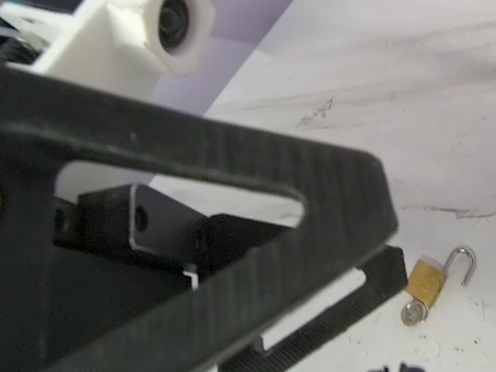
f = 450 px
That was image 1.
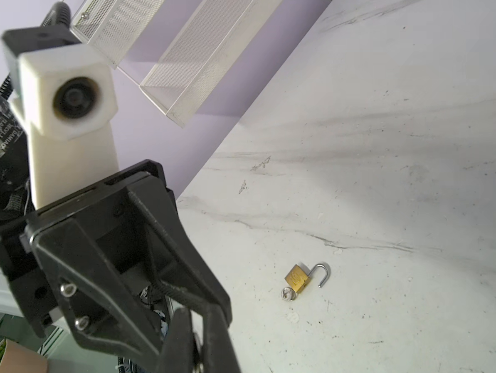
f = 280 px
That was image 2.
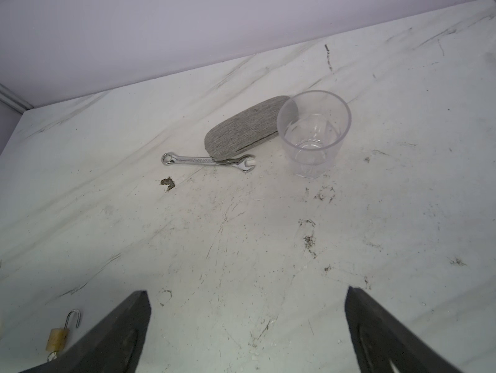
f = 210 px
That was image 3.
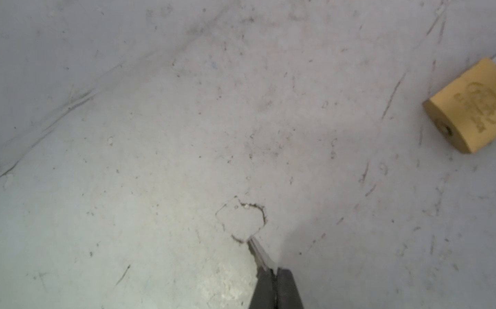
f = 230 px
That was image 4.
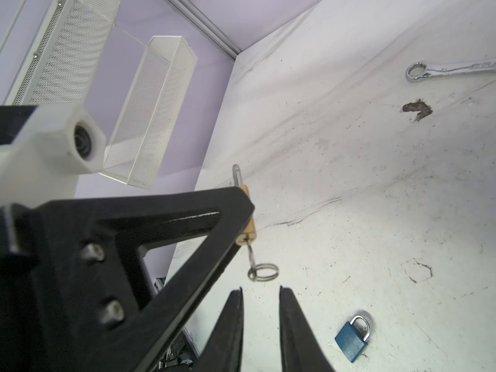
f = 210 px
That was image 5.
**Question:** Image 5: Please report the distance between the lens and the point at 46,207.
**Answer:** Around 77 millimetres.

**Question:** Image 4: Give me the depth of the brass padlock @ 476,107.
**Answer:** Roughly 74 millimetres from the viewpoint.

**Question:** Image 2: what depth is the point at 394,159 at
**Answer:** I'd estimate 395 millimetres.

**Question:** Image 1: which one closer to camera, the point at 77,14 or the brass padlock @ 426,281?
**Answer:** Pretty sure it's the point at 77,14.

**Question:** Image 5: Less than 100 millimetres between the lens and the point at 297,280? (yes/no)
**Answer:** No.

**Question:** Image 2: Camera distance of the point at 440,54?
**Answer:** Depth: 427 millimetres.

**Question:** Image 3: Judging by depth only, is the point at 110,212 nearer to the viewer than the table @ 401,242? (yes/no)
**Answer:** No.

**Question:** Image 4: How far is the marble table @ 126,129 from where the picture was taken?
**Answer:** Close to 133 millimetres.

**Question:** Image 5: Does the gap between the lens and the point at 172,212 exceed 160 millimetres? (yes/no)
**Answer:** No.

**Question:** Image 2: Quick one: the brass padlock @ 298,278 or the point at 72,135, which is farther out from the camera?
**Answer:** The farther one is the brass padlock @ 298,278.

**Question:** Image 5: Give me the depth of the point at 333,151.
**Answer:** 303 millimetres or so.

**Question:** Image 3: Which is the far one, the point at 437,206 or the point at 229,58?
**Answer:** the point at 229,58

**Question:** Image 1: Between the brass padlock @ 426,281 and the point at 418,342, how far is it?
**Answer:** About 39 millimetres.

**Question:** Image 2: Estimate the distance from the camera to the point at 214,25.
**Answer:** Somewhere near 579 millimetres.

